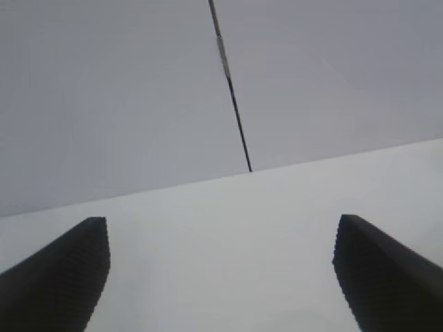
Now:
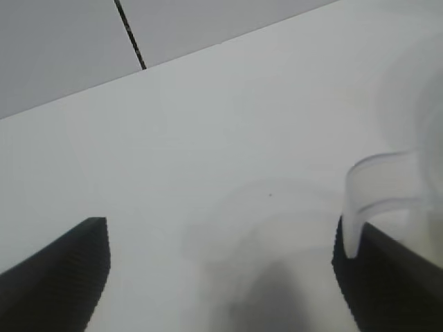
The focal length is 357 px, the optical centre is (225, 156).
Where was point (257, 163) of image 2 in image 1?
[319, 288]
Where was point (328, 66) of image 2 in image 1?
[385, 217]
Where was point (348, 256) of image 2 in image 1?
on the gripper
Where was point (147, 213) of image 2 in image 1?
[247, 303]
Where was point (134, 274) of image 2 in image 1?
out of view
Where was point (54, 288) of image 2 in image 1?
on the gripper
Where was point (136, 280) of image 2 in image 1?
out of view
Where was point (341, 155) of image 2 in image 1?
hidden
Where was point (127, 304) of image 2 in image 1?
out of view
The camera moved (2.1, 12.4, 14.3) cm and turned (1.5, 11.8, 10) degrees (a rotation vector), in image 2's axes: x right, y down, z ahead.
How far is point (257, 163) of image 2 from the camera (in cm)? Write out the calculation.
In image 1: (319, 288)
Lens distortion: small
With the camera's turn undone = (319, 288) rotated by (-1.5, -11.8, -10) degrees = (266, 282)
Disparity in y = 282 - 163 = 119 px
Pixels from centre = 282 - 156 = 126 px
Depth = (focal length * move down - pixels from centre * move ahead) / disparity = (357 * 12.4 - 126 * 14.3) / 119 = (4426.8 - 1801.8) / 119 = 2625 / 119 = 22.1 cm
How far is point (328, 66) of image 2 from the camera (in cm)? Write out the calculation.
In image 1: (385, 217)
Lens distortion: small
With the camera's turn undone = (385, 217) rotated by (-1.5, -11.8, -10) degrees = (312, 201)
Disparity in y = 201 - 66 = 135 px
Pixels from centre = 201 - 156 = 45 px
Depth = (focal length * move down - pixels from centre * move ahead) / disparity = (357 * 12.4 - 45 * 14.3) / 135 = (4426.8 - 643.5) / 135 = 3783.3 / 135 = 28.0 cm
